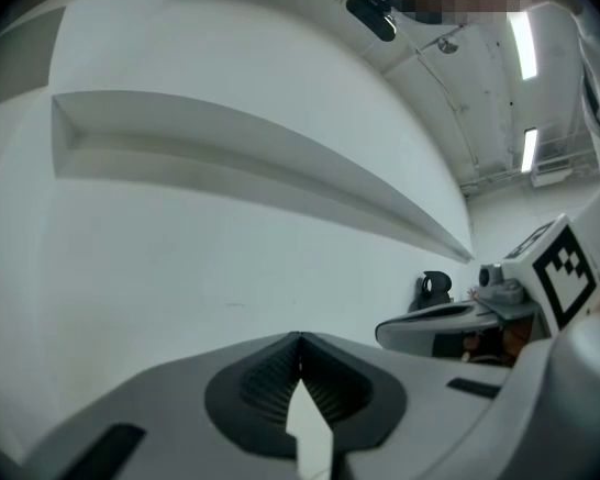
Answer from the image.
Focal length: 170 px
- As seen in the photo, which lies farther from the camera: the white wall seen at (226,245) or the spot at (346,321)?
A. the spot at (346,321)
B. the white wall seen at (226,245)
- A
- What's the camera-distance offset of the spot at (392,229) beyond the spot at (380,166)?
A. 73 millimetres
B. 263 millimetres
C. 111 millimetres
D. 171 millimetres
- B
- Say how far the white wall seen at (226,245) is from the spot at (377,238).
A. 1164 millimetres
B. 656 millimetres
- B
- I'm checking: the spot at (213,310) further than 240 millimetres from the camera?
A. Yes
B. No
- A
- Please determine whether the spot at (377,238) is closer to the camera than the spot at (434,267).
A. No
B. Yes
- B
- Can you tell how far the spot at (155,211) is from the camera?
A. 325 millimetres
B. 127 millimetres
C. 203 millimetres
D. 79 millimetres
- A
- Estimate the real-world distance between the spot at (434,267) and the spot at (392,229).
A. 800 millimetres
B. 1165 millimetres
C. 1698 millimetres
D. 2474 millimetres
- A
